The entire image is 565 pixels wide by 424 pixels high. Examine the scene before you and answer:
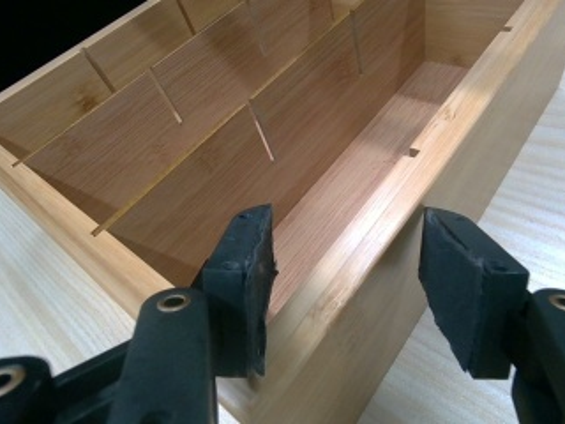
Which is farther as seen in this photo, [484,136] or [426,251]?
[484,136]

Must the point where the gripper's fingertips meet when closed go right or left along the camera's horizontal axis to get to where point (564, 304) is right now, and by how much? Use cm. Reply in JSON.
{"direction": "right", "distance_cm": 2.7}

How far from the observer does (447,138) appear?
0.095m

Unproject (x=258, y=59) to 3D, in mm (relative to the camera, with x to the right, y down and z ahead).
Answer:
(-13, -91, 229)

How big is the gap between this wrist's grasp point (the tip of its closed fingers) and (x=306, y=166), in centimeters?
9.3

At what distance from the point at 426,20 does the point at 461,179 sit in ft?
0.564

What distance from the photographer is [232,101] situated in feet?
0.735

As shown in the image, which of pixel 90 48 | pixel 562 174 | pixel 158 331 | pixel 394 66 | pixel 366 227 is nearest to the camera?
pixel 158 331

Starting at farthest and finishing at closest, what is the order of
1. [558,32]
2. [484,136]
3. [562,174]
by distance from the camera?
[562,174] → [558,32] → [484,136]

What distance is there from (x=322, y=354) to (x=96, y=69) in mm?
186

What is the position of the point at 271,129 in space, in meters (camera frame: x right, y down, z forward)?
(-0.004, -0.035, 0.165)

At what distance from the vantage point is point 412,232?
0.091 metres

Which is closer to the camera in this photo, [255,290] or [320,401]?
[255,290]

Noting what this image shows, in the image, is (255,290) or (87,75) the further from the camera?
(87,75)

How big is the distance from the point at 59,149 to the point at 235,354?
14.4cm

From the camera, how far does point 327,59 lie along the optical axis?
0.566 feet

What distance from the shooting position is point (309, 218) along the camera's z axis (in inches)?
7.92

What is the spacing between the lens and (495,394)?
12.8cm

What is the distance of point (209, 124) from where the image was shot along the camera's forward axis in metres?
0.218

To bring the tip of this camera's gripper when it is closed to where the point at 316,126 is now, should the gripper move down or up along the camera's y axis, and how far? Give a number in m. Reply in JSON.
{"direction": "up", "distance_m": 0.049}

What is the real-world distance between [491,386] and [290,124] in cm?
13.1

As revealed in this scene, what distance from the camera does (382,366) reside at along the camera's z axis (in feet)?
0.414

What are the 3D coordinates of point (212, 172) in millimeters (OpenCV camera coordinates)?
(-25, -15, 145)

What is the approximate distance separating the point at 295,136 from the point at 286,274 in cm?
6.6

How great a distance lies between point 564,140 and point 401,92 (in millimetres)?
97

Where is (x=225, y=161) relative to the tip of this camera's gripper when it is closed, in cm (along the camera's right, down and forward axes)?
(-4.0, -2.6, 3.8)

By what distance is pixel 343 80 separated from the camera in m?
0.188
